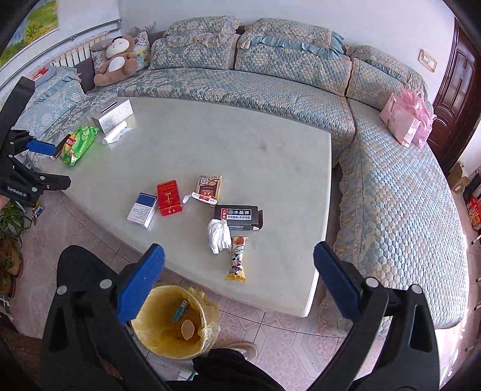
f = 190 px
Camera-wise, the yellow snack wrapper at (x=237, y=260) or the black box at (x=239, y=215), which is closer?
yellow snack wrapper
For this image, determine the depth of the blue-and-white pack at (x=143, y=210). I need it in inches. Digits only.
16.5
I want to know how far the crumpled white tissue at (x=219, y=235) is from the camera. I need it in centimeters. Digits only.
36.8
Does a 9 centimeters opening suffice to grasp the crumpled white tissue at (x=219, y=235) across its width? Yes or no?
yes
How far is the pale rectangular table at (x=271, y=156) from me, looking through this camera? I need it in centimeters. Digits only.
57.3
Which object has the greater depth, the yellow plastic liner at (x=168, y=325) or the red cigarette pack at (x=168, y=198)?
yellow plastic liner
